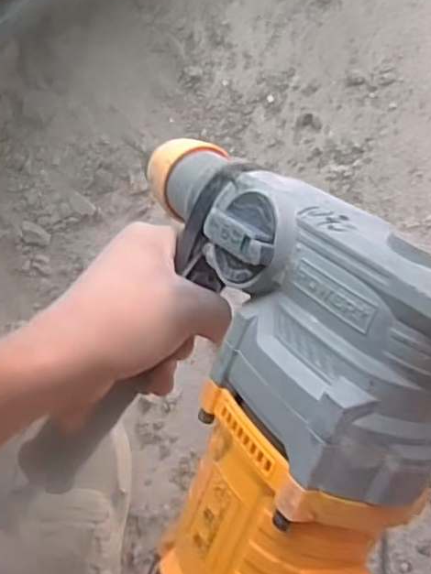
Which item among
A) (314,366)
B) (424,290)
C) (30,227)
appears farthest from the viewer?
(30,227)

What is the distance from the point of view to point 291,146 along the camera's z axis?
1.863 ft

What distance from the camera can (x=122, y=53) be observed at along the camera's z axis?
0.549 metres

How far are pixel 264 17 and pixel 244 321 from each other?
15.59 inches

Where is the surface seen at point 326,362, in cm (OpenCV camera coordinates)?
(4.5, 3.0, 25.2)

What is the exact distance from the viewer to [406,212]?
57.8 cm

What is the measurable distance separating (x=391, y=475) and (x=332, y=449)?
0.092 feet

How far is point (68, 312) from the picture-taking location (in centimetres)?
30.8

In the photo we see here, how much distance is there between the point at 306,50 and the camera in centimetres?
56.6

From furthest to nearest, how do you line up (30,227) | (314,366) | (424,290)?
(30,227) → (314,366) → (424,290)

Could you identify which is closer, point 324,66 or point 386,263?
point 386,263

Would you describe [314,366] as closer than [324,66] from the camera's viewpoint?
Yes

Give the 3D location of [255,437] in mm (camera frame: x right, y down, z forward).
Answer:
(16, 64, 269)

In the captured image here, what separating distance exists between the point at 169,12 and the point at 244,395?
42.4 centimetres

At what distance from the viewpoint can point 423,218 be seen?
58.0 centimetres

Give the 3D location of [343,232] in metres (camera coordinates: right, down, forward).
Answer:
(0.056, -0.025, 0.261)

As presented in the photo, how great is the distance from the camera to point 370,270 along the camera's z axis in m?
0.241

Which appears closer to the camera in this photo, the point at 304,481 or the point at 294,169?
the point at 304,481

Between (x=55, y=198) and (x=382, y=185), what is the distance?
1.044 ft

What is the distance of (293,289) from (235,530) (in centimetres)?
10.9

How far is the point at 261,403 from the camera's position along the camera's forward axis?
270 millimetres

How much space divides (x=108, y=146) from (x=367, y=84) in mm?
262

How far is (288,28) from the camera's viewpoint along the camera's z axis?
0.564 meters
